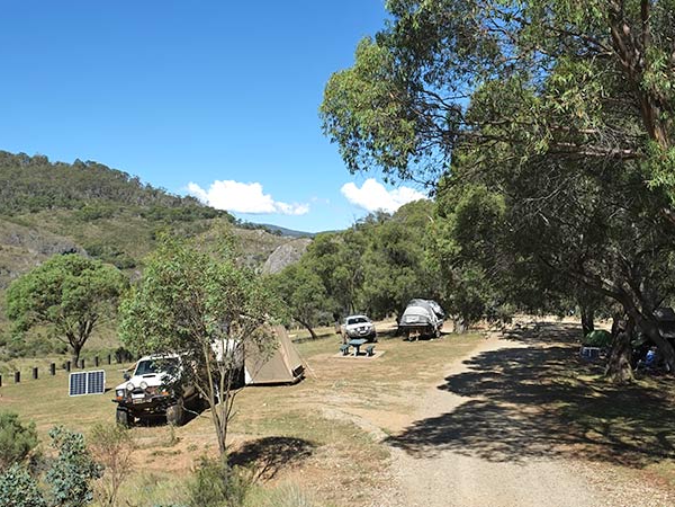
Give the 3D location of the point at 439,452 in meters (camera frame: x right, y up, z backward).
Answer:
(1.90, -3.70, -10.91)

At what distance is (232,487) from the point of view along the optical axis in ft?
24.7

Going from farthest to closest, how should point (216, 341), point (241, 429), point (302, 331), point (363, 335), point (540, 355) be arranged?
point (302, 331)
point (363, 335)
point (540, 355)
point (241, 429)
point (216, 341)

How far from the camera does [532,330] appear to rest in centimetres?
4116

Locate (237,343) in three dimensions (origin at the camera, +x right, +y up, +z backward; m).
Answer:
(-1.65, -1.49, -9.82)

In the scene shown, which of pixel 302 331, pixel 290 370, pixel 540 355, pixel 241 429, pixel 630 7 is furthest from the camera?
pixel 302 331

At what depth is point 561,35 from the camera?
346 inches

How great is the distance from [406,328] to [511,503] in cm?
2714

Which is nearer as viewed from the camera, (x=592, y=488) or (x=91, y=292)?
(x=592, y=488)

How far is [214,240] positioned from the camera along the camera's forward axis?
977 centimetres

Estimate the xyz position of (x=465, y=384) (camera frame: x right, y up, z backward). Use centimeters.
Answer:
(422, -433, -1933)

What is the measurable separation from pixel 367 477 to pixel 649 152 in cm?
658

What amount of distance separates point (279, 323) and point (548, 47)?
6.14 meters

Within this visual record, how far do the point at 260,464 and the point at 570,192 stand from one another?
8015 millimetres

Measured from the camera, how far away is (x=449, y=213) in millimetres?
23485

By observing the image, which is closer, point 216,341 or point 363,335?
point 216,341

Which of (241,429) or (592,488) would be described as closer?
(592,488)

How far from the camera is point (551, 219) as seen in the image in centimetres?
1295

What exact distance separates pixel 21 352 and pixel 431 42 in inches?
1739

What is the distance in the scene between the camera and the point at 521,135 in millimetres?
8922

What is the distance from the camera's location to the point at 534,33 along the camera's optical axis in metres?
8.51

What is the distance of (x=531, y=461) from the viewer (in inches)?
395

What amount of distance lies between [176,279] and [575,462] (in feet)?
23.8
